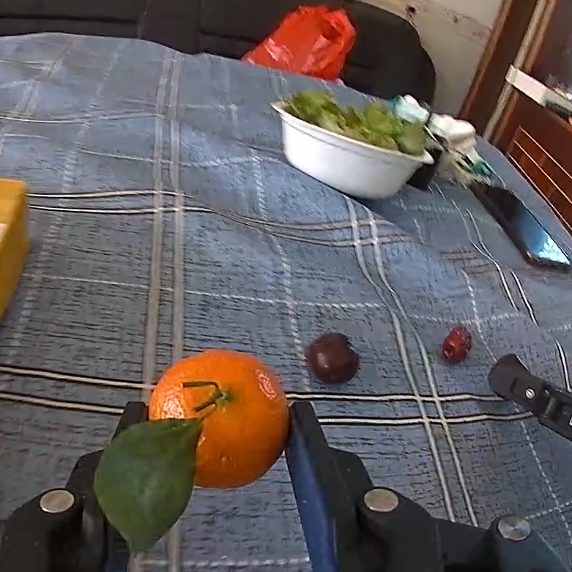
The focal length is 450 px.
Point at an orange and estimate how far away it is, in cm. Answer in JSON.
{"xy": [227, 390], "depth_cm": 10.7}
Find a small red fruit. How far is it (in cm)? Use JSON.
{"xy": [455, 347], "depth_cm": 25.9}
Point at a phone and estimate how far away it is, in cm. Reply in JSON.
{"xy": [520, 225], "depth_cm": 42.3}
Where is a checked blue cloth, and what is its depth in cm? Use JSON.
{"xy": [178, 238], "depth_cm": 29.8}
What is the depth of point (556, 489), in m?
0.20
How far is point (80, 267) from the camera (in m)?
0.26
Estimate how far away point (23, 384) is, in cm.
19.9
